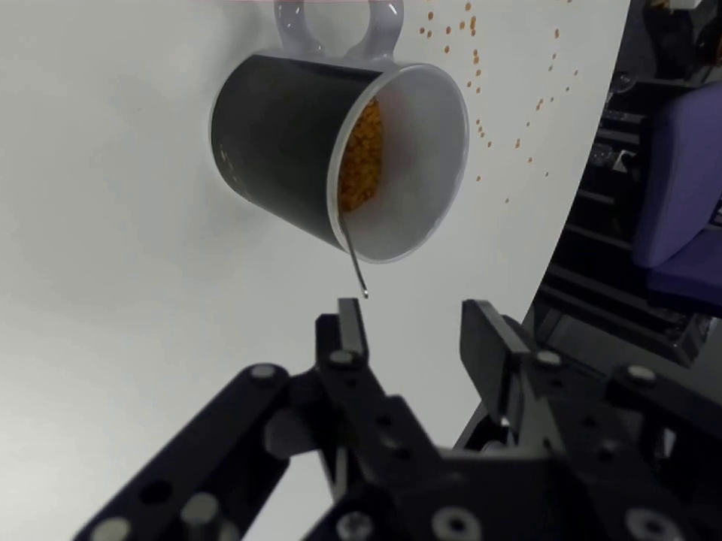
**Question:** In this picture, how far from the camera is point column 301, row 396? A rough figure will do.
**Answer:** 12 centimetres

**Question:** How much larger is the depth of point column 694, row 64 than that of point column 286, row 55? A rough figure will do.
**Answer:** 220 centimetres

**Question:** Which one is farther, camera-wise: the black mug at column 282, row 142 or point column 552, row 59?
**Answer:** Point column 552, row 59

